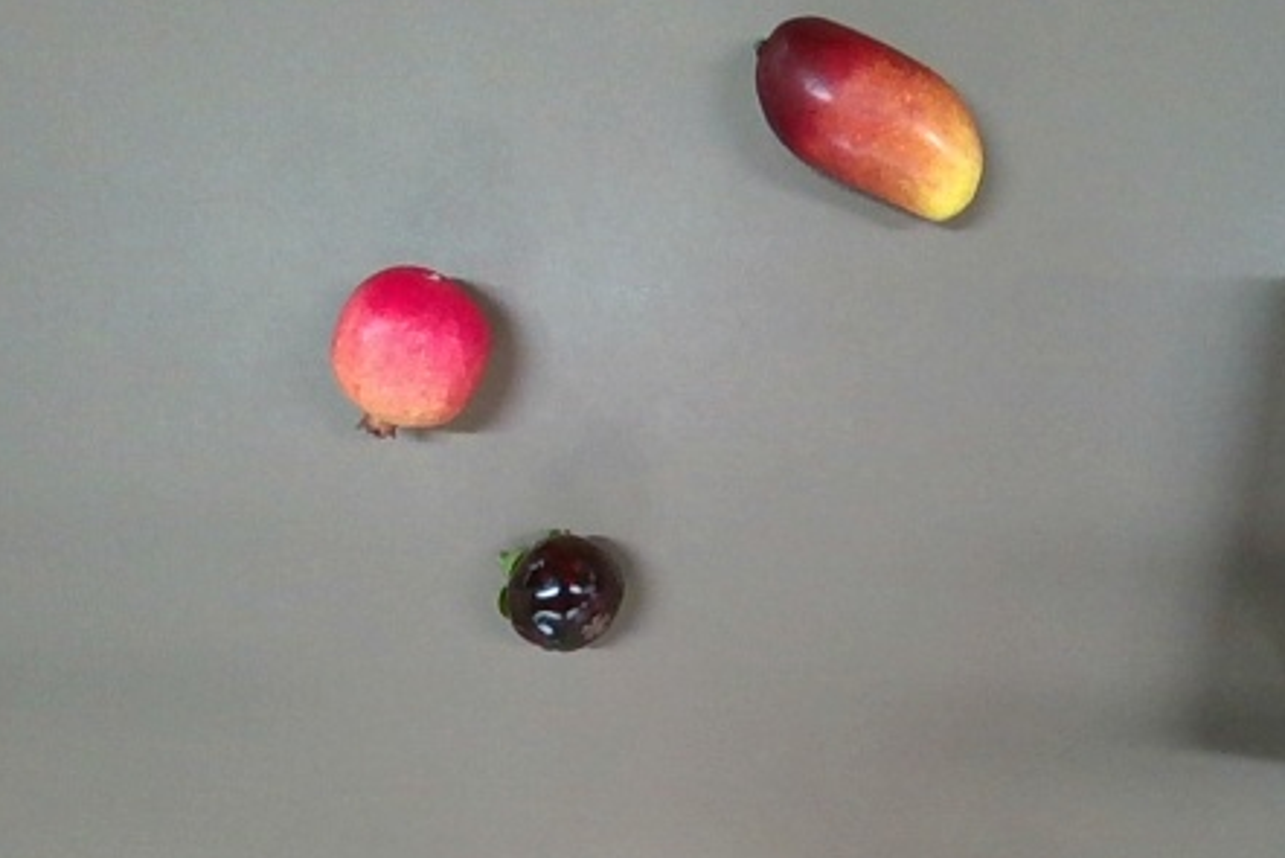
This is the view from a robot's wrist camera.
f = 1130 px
estimated width of the oblong red-and-yellow fruit near 859,111:
63 millimetres
estimated width of the pinkish-red round fruit near 408,353:
72 millimetres
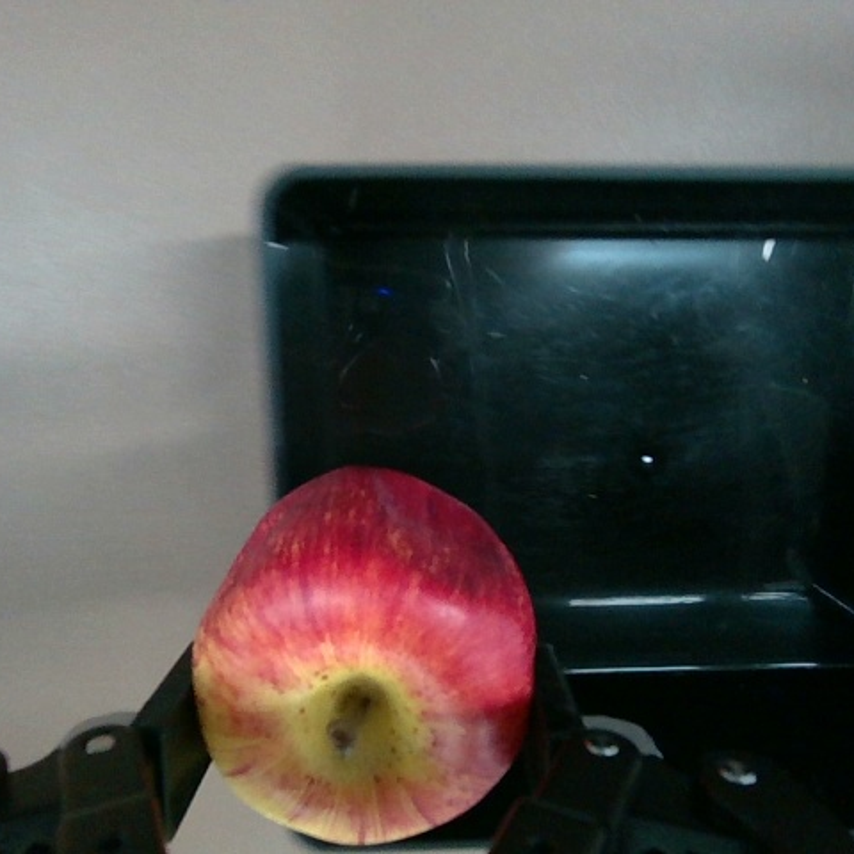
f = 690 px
estimated width of the apple:
64 millimetres
